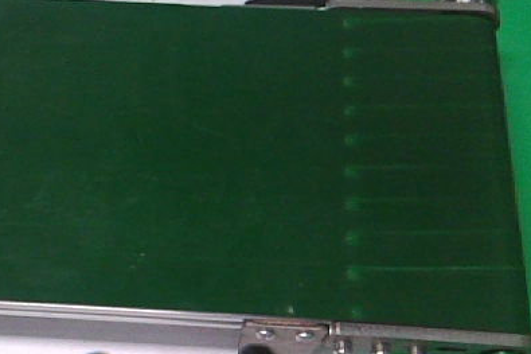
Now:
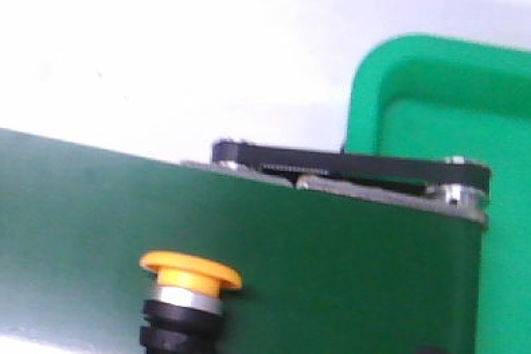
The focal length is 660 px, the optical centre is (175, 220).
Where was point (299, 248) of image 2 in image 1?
[337, 56]
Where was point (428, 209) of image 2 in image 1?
[443, 10]
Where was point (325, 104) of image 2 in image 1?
out of view
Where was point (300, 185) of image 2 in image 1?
[328, 7]
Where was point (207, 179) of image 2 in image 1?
[247, 14]
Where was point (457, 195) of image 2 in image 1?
out of view
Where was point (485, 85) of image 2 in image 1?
out of view
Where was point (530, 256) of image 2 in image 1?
out of view
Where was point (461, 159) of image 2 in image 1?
out of view
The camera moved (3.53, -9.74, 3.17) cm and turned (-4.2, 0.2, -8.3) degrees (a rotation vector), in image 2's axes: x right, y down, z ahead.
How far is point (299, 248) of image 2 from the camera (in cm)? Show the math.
Match in image 1: (337, 56)
Lens distortion: small
Without the rotation = (337, 56) rotated by (4.2, -0.2, 8.3) degrees = (364, 30)
Shift in y = 30 - 248 = -218 px
Pixels from centre = 30 - 220 = -190 px
Depth = (focal length × move down - pixels from centre × move ahead) / shift = (660 × (-9.74) - (-190) × 3.17) / (-218) = (-6428.4 - (-602.3)) / (-218) = -5826.1 / (-218) = 26.7 cm
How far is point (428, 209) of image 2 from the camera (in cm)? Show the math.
Match in image 1: (443, 10)
Lens distortion: small
Without the rotation = (443, 10) rotated by (4.2, -0.2, 8.3) degrees = (478, -2)
Shift in y = -2 - 209 = -211 px
Pixels from centre = -2 - 220 = -222 px
Depth = (focal length × move down - pixels from centre × move ahead) / shift = (660 × (-9.74) - (-222) × 3.17) / (-211) = (-6428.4 - (-703.74)) / (-211) = -5724.66 / (-211) = 27.1 cm
